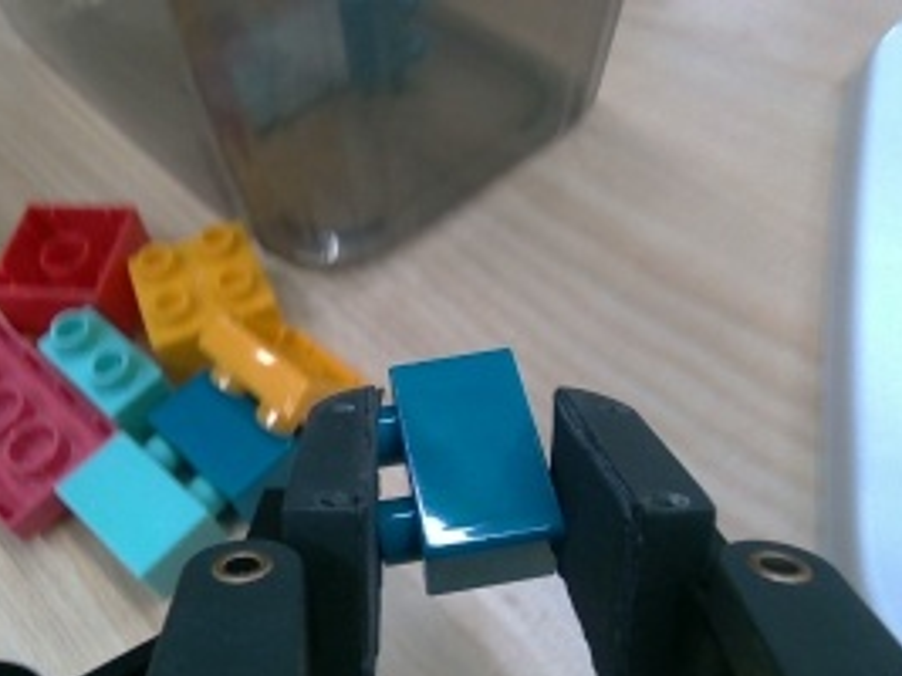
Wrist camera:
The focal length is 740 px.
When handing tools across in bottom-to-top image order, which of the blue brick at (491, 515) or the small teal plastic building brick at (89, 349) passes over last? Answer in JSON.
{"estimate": "the small teal plastic building brick"}
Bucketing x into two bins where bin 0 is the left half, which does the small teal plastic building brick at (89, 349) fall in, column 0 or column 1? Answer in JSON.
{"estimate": "column 0"}
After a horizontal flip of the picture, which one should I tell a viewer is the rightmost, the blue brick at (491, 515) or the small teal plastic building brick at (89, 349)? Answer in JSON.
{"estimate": "the small teal plastic building brick"}
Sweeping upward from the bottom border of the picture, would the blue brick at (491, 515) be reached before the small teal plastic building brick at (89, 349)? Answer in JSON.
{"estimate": "yes"}
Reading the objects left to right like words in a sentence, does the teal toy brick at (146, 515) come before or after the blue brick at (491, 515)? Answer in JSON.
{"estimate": "before"}
